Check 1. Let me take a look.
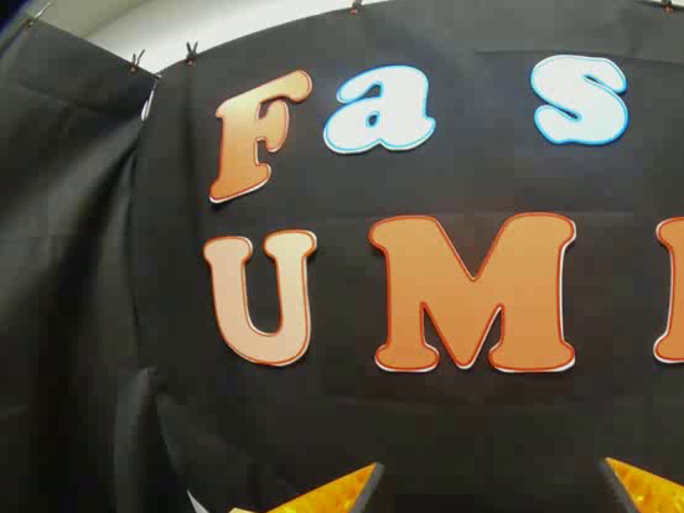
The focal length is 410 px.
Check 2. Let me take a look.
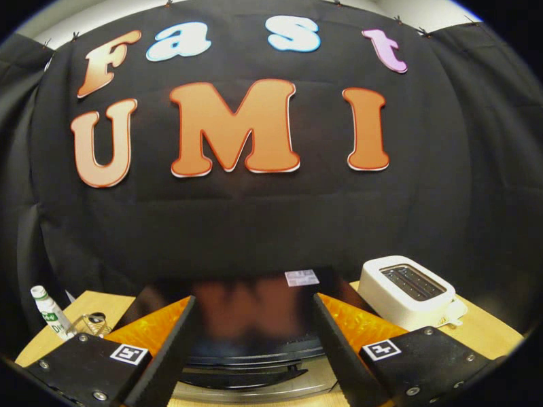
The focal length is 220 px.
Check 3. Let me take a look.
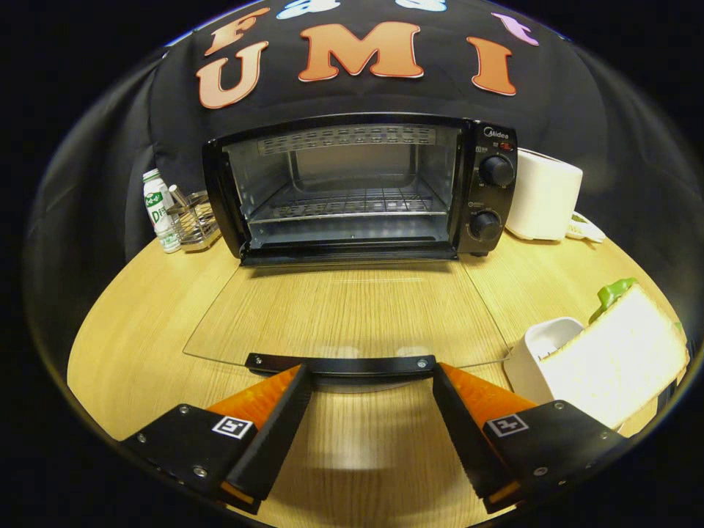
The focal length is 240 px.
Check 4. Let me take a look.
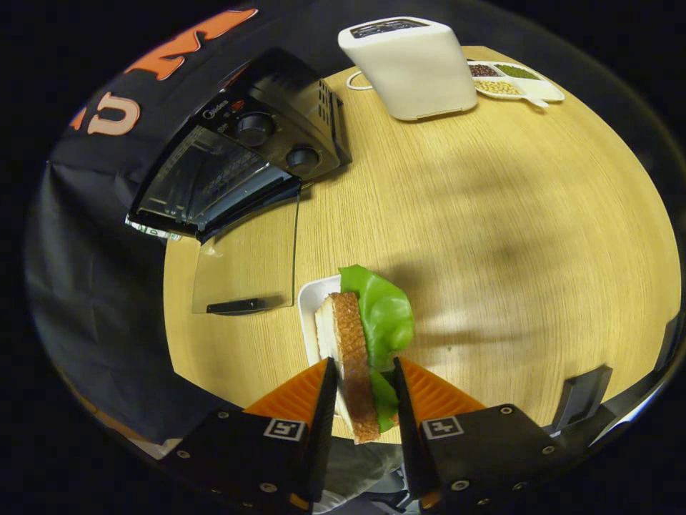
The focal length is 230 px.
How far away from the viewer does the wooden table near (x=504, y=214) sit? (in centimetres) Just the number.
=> 18.3
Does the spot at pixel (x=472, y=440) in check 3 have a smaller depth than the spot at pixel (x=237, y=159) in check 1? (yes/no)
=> yes
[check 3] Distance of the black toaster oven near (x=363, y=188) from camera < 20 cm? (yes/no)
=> no
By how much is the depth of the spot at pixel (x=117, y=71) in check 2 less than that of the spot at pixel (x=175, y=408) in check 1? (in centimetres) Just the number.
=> 43.4
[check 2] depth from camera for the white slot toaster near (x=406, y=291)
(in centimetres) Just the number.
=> 29.0
